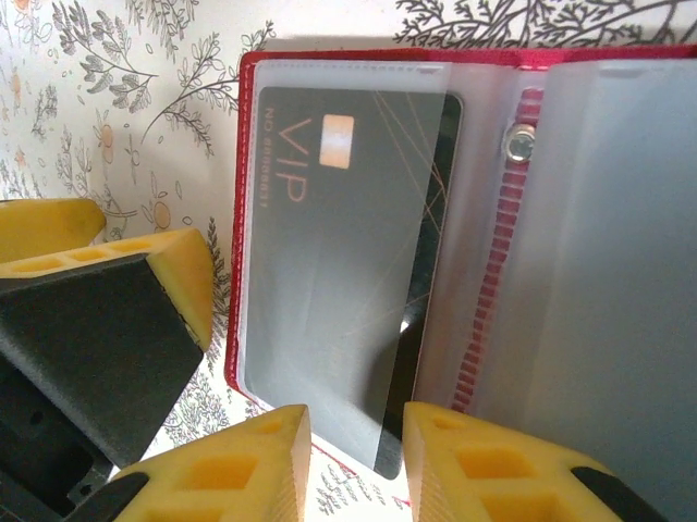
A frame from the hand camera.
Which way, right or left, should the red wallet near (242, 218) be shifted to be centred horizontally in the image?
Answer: Right
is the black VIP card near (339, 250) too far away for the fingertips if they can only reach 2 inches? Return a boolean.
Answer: False
